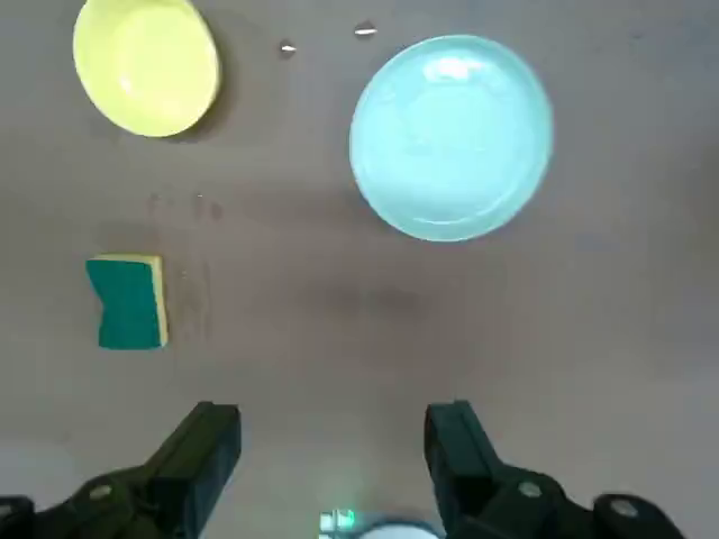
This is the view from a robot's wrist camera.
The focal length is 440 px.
For the point at (x=538, y=319) versus the point at (x=176, y=126), the deeper object is the point at (x=538, y=319).
Along the camera's viewing axis, the point at (x=43, y=149) is 432 mm out.
Looking at the point at (x=535, y=344) and the point at (x=418, y=90), the camera sits closer to the point at (x=418, y=90).
